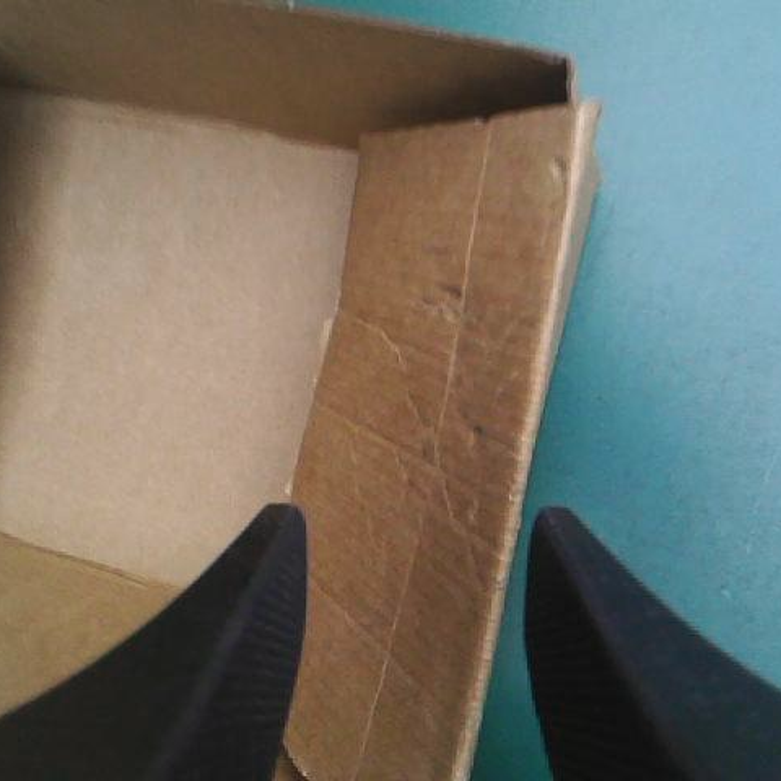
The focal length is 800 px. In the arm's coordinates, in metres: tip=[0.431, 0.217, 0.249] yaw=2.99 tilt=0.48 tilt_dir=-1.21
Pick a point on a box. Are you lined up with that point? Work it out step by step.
Box: pixel (272, 253)
Going straight down, the gripper lands at: (475, 512)
Gap right in the image: about -0.091 m
Gap up in the image: about 0.076 m
Image right, in the arm's axes = (cos(yaw), sin(yaw)) = (cos(2.99), sin(2.99)) = (-0.989, 0.151)
Image up, in the arm's axes = (-sin(yaw), cos(yaw)) = (-0.151, -0.989)
Move = gap right * image right + gap up * image up = -0.091 * (-0.989, 0.151) + 0.076 * (-0.151, -0.989) = (0.079, -0.089) m
Target = tip + move = (0.431, 0.217) + (0.079, -0.089) = (0.510, 0.128) m
Distance to move = sqrt(0.079^2 + (-0.089)^2) = 0.119 m
Lined up (within 0.02 m)? 0.119 >= 0.02, so no
